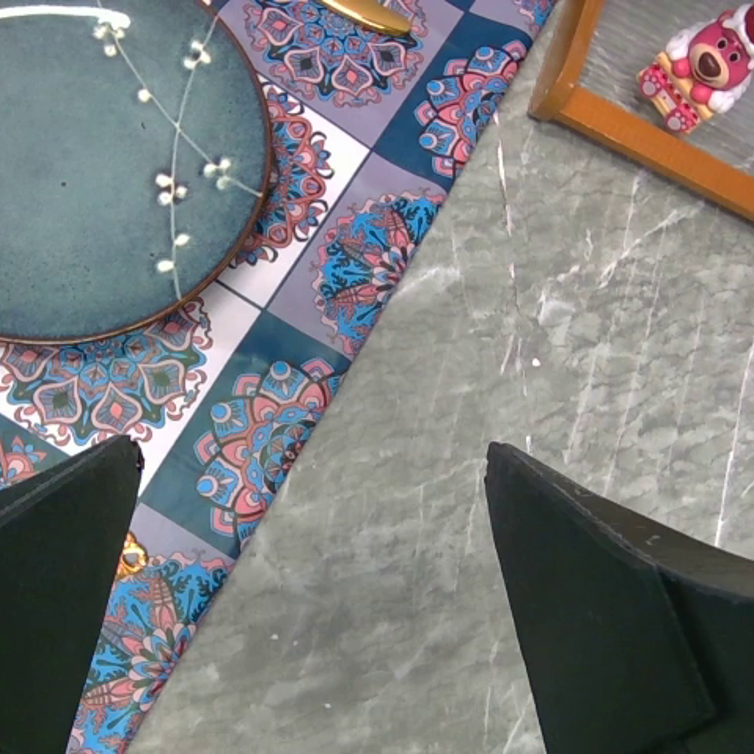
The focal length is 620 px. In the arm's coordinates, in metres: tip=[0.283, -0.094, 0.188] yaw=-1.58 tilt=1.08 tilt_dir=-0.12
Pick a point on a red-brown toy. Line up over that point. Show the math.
Red-brown toy: at (695, 79)
Going straight down, the gripper lands at: (256, 476)
Gap right in the image ≈ 0.237 m
Gap up in the image ≈ 0.229 m
Image right, in the arm's axes = (cos(yaw), sin(yaw)) = (cos(-1.58), sin(-1.58)) = (-0.009, -1.000)
Image up, in the arm's axes = (-sin(yaw), cos(yaw)) = (1.000, -0.009)
Move = gap right × image right + gap up × image up = 0.237 × (-0.009, -1.000) + 0.229 × (1.000, -0.009) = (0.227, -0.239) m
Target = tip + move = (0.283, -0.094) + (0.227, -0.239) = (0.510, -0.333) m
Distance to move = √(0.227² + (-0.239)²) = 0.330 m
Lined up before the move (within 0.02 m)? 0.330 ≥ 0.02, so no
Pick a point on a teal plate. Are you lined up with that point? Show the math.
Teal plate: at (52, 165)
Going straight down, the gripper lands at: (256, 476)
Gap right in the image ≈ -0.111 m
Gap up in the image ≈ 0.155 m
Image right, in the arm's axes = (cos(yaw), sin(yaw)) = (cos(-1.58), sin(-1.58)) = (-0.009, -1.000)
Image up, in the arm's axes = (-sin(yaw), cos(yaw)) = (1.000, -0.009)
Move = gap right × image right + gap up × image up = -0.111 × (-0.009, -1.000) + 0.155 × (1.000, -0.009) = (0.156, 0.110) m
Target = tip + move = (0.283, -0.094) + (0.156, 0.110) = (0.439, 0.016) m
Distance to move = √(0.156² + 0.110²) = 0.191 m
Lined up (within 0.02 m)? 0.191 ≥ 0.02, so no
